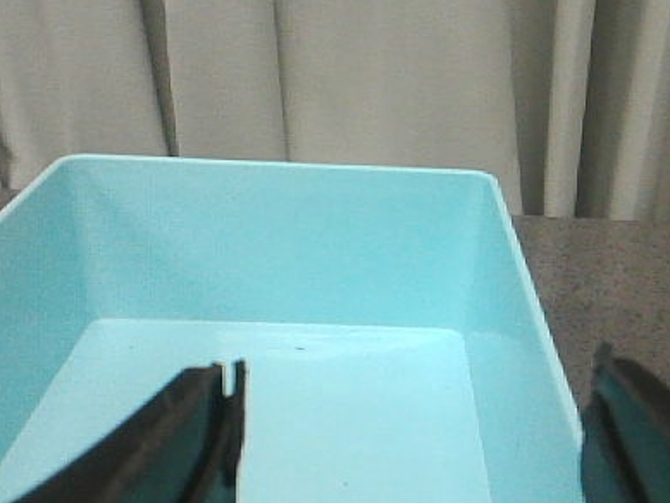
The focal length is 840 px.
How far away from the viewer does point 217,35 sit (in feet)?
2.035

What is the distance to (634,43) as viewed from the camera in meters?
0.641

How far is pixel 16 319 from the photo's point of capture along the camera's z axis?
0.418 metres

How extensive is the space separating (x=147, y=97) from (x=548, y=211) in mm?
333

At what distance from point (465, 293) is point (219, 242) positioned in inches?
5.76

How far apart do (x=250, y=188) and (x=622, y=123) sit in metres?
0.347

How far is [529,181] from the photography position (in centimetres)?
68.8

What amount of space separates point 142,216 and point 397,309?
15.7cm

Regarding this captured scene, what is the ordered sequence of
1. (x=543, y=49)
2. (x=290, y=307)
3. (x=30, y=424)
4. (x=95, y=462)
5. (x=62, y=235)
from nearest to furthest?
1. (x=95, y=462)
2. (x=30, y=424)
3. (x=62, y=235)
4. (x=290, y=307)
5. (x=543, y=49)

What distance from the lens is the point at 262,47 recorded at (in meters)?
0.629

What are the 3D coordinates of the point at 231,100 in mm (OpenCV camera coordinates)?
(-78, -114, 644)

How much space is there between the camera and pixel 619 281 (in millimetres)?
579

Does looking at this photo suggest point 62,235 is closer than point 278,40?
Yes

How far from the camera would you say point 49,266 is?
0.455m

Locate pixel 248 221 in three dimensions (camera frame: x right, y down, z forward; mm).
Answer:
(-49, -17, 488)

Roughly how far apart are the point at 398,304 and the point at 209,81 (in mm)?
245

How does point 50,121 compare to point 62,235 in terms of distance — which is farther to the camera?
point 50,121

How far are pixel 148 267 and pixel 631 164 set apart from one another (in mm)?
398

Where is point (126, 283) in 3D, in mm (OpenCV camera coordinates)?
(-121, 18, 509)

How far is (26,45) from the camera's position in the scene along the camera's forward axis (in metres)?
0.650

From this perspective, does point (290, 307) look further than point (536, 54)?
No

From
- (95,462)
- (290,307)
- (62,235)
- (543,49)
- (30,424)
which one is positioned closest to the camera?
(95,462)

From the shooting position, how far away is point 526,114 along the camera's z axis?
2.183 feet
